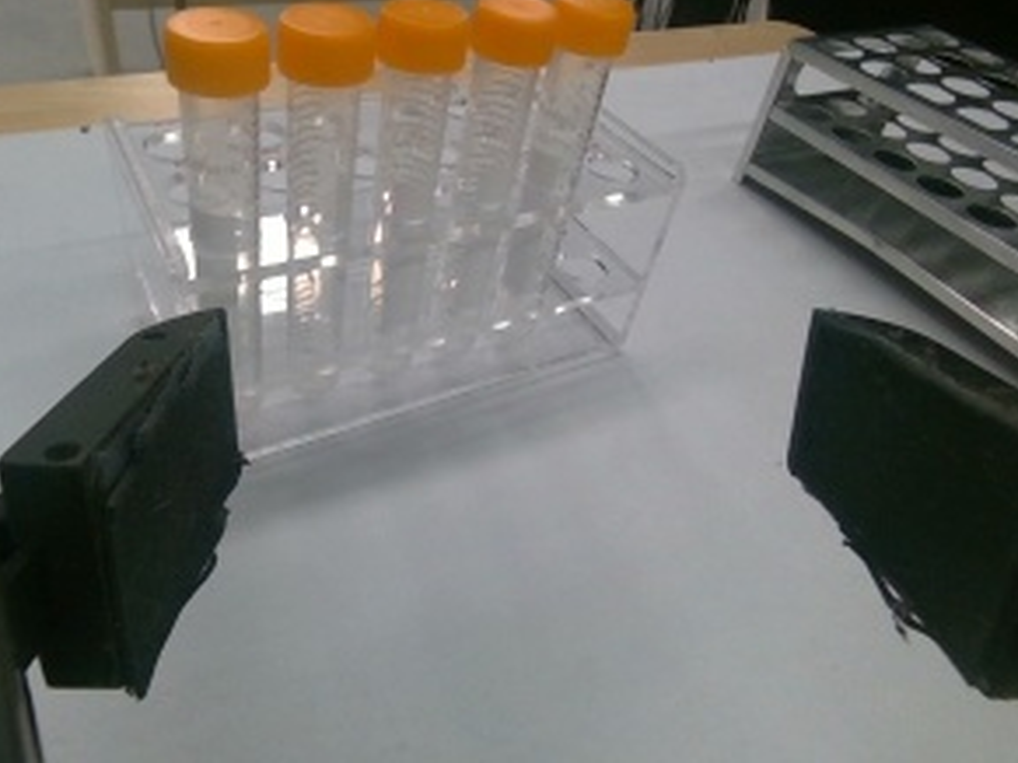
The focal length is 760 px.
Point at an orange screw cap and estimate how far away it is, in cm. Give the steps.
Pixel: (215, 47)
Edges: (166, 52), (267, 52)
Size in the image = 267 - 166 = 101 px
Real size: about 1.9 cm
Distance from the camera = focal length * real size / size in the image = 760 * 1.9 / 101 = 14.3 cm
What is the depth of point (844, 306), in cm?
31.5
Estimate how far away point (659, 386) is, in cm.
26.4
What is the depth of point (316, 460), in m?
0.223
